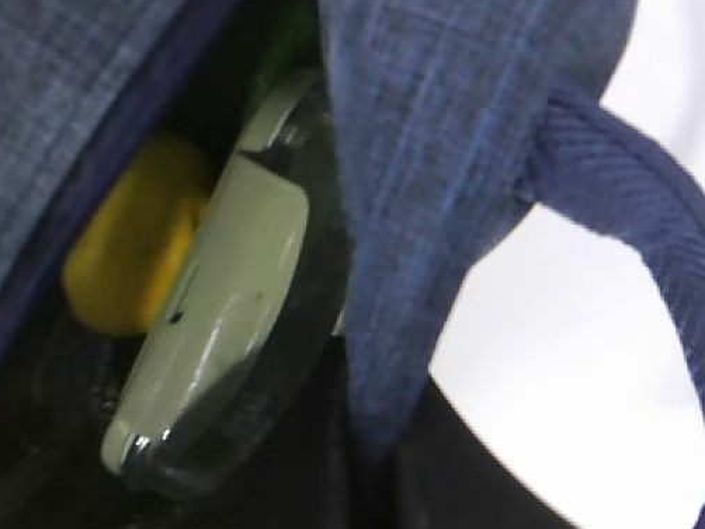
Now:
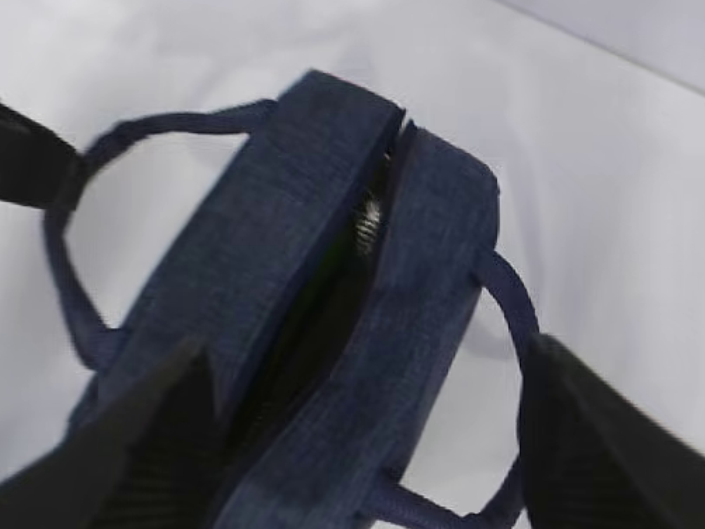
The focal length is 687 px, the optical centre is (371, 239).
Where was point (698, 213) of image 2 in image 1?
out of view
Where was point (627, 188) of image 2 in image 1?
out of view
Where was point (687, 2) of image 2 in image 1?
out of view
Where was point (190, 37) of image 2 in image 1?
out of view
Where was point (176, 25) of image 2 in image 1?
out of view
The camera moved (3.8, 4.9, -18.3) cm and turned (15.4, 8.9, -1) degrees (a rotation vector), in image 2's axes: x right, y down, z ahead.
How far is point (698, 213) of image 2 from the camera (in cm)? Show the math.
In image 1: out of view, so can't triangulate
Depth by eye ~ 50.2 cm
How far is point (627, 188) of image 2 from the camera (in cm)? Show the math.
In image 1: out of view, so can't triangulate
Depth by eye ~ 50.6 cm
